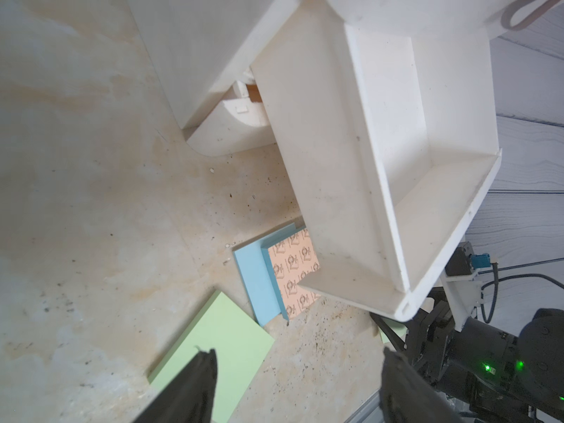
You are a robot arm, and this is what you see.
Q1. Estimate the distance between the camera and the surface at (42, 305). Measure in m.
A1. ~0.14 m

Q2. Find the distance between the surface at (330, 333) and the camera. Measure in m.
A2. ~0.29 m

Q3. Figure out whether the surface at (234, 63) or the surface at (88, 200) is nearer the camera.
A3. the surface at (234, 63)

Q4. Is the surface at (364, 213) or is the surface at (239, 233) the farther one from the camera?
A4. the surface at (239, 233)

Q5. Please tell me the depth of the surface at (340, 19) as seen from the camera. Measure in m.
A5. ~0.09 m

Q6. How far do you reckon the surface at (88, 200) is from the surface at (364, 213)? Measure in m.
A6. ~0.17 m

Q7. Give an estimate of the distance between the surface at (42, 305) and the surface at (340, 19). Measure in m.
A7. ~0.21 m

